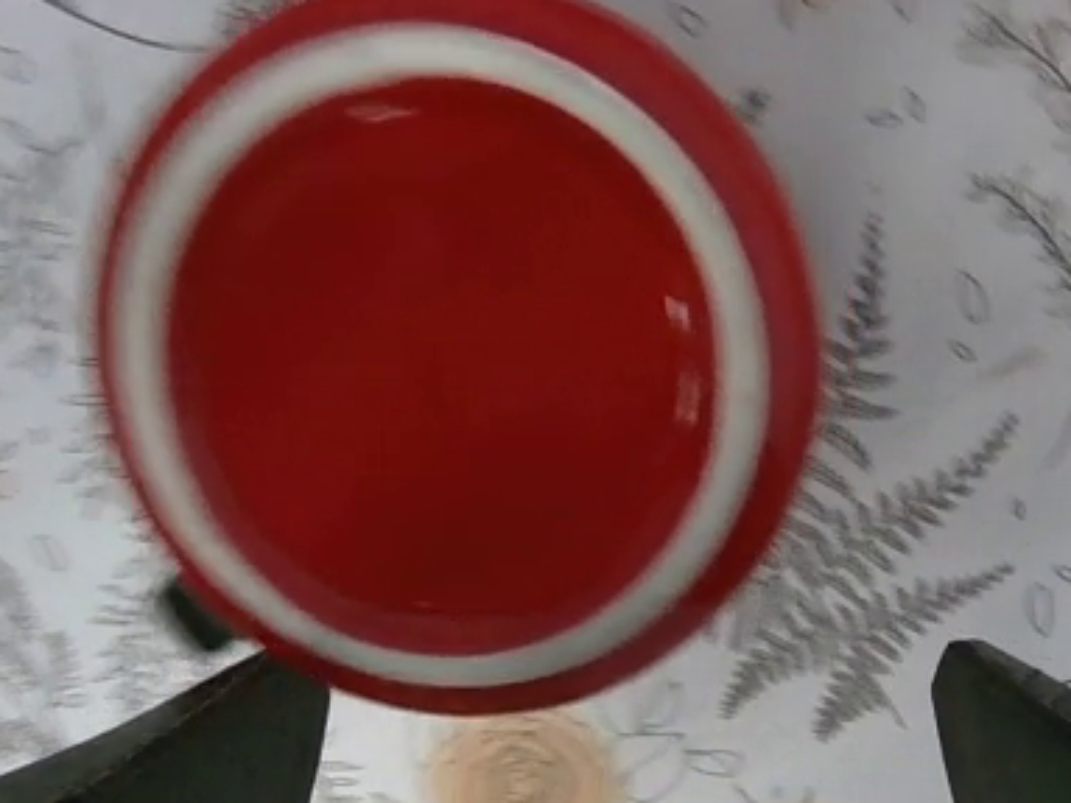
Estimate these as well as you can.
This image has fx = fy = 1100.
The real-world width of the red mug is close to 76 millimetres.
